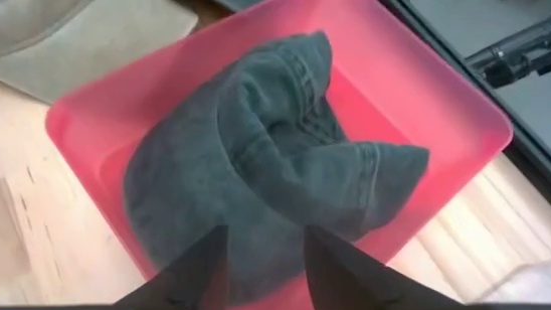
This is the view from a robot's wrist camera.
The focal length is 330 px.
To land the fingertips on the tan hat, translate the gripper 148 millimeters to the left, 67 millimeters up and 153 millimeters forward.
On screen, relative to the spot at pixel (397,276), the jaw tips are higher.
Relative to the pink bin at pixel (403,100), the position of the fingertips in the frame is lower.
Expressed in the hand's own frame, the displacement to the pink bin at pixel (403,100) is 129 millimeters to the right, 24 millimeters up and 190 millimeters forward.
